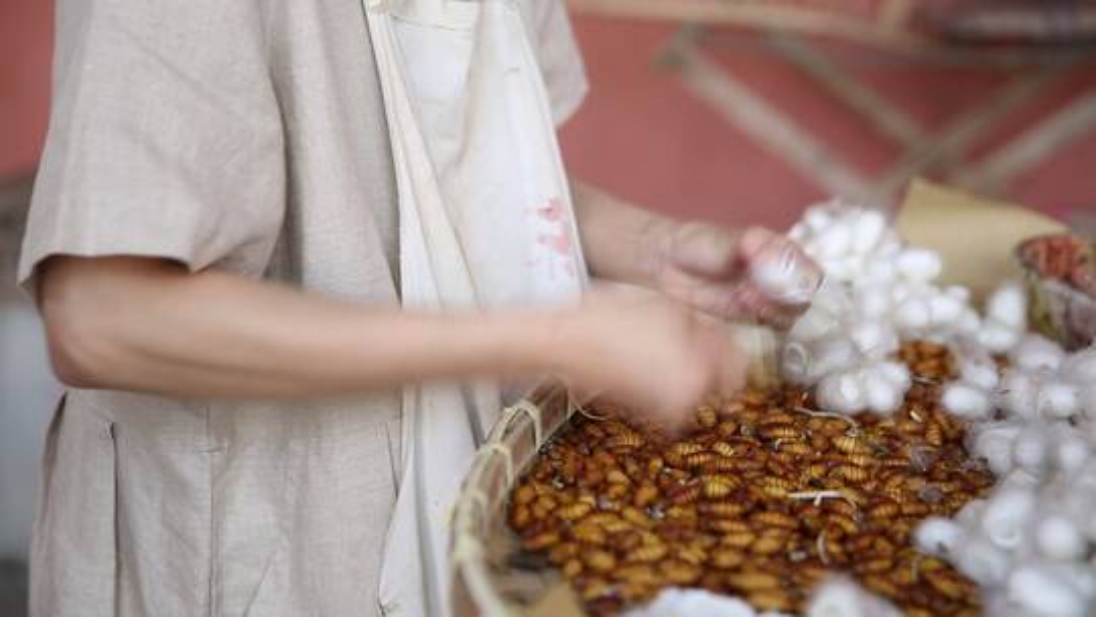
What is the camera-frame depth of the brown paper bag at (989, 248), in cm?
169.7
